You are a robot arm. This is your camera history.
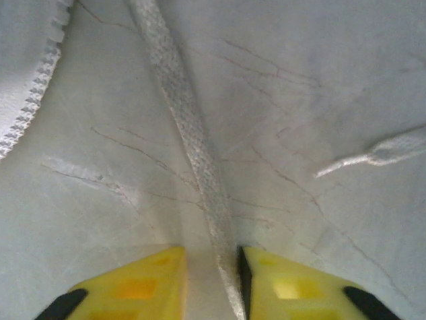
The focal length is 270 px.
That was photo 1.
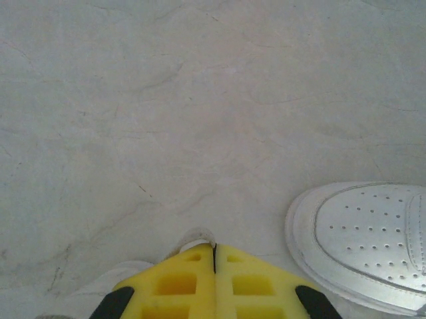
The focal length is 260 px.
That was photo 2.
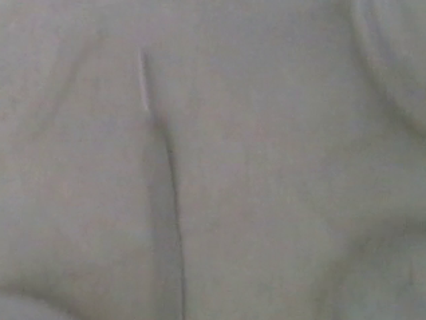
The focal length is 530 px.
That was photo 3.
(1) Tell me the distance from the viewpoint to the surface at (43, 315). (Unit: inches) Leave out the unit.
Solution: 6.2
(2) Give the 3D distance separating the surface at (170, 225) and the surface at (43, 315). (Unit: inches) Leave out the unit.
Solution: 2.0
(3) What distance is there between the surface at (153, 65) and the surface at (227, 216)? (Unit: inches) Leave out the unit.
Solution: 1.8
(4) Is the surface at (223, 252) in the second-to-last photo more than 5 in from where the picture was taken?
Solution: No
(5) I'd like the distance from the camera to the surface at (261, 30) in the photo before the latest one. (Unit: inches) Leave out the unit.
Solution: 11.3
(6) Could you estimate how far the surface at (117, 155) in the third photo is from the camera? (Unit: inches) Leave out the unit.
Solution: 5.9
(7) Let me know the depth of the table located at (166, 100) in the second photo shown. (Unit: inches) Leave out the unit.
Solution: 10.7
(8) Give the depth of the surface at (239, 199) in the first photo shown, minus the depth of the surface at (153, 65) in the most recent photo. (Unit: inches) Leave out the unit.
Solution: -2.4
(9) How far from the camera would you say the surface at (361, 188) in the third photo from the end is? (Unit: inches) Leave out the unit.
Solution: 3.4
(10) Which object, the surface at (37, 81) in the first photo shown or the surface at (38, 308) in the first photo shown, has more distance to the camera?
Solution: surface at (38, 308) in the first photo shown
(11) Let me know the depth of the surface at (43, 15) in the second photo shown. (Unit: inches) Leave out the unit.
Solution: 12.3
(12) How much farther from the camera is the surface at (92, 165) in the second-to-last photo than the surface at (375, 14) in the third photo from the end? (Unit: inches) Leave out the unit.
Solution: 7.4
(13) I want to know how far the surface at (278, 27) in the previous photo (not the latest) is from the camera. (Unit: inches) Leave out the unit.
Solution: 11.3
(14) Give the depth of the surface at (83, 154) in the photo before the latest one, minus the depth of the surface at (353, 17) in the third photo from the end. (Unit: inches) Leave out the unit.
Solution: 7.5
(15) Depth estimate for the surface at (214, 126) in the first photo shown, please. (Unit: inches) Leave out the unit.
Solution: 3.2
